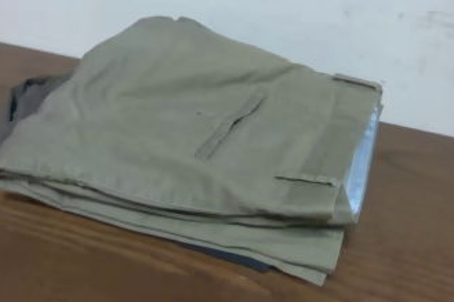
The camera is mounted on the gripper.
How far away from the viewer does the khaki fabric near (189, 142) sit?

364 millimetres.

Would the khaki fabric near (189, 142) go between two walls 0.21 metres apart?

No.

